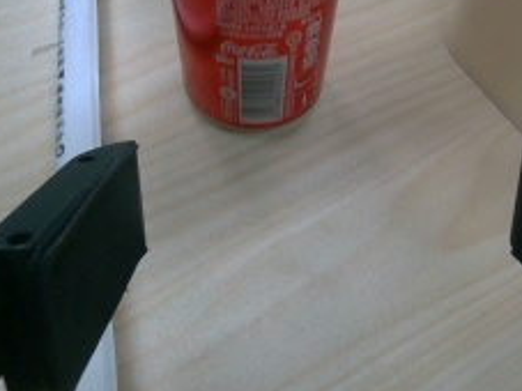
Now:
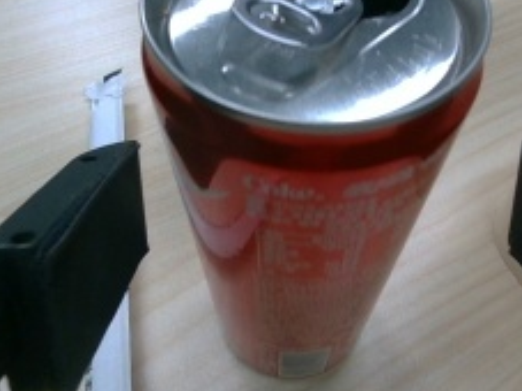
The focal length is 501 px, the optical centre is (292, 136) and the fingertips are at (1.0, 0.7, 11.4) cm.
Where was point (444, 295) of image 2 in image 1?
[397, 79]
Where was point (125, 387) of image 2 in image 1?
[95, 127]
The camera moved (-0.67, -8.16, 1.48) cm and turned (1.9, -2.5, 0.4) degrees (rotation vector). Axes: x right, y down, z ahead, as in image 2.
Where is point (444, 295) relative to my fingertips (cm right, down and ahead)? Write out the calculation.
Match in image 1: (397, 79)
Lens distortion: small
With the camera's turn undone = (397, 79) rotated by (-1.9, 2.5, -0.4) degrees = (419, 94)
Parallax in y = 94 - 295 = -201 px
Pixels from centre = 94 - 136 = -42 px
Depth = (focal length · move down - pixels from centre · move ahead) / parallax = (501 · (-8.16) - (-42) · 1.48) / (-201) = (-4088.16 - (-62.16)) / (-201) = -4026 / (-201) = 20.0 cm
Right of the camera = (x - centre x) · depth / focal length = (444 - 292) · 20.0 / 501 = 6.1 cm
Down from the camera = (y - centre y) · depth / focal length = (295 - 136) · 20.0 / 501 = 6.3 cm
From the fingertips = (right, down, depth) - fingertips = (6.1, 6.3, 20.0) - (1.0, 0.7, 11.4) = (5.1, 5.6, 8.6) cm
Between the fingers? no
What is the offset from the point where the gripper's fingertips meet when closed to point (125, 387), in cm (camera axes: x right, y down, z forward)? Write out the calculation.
Match in image 1: (95, 127)
Lens distortion: small
With the camera's turn undone = (95, 127) rotated by (-1.9, 2.5, -0.4) degrees = (120, 145)
Parallax in y = 145 - 387 = -242 px
Pixels from centre = 145 - 136 = 9 px
Depth = (focal length · move down - pixels from centre · move ahead) / parallax = (501 · (-8.16) - 9 · 1.48) / (-242) = (-4088.16 - 13.32) / (-242) = -4101.48 / (-242) = 16.9 cm
Right of the camera = (x - centre x) · depth / focal length = (125 - 292) · 16.9 / 501 = -5.6 cm
Down from the camera = (y - centre y) · depth / focal length = (387 - 136) · 16.9 / 501 = 8.5 cm
From the fingertips = (right, down, depth) - fingertips = (-5.6, 8.5, 16.9) - (1.0, 0.7, 11.4) = (-6.6, 7.8, 5.5) cm
Between the fingers? no
